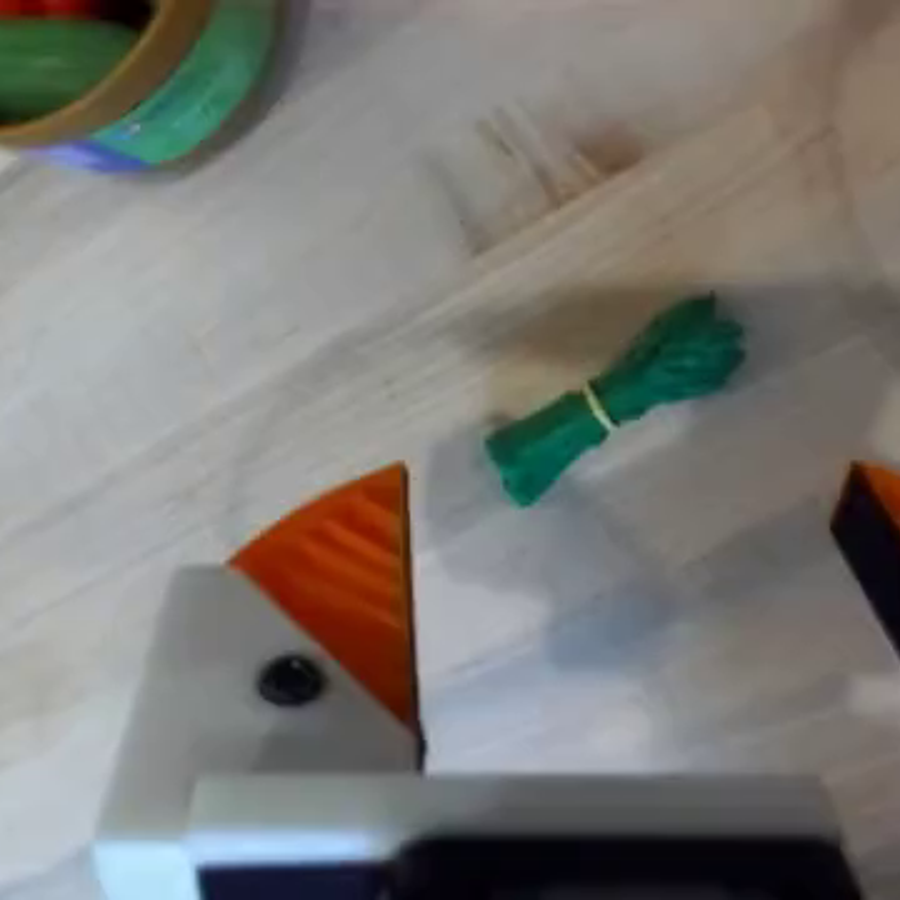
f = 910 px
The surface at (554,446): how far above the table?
2.5 cm

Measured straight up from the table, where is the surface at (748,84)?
0.0 cm

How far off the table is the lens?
34.9 cm

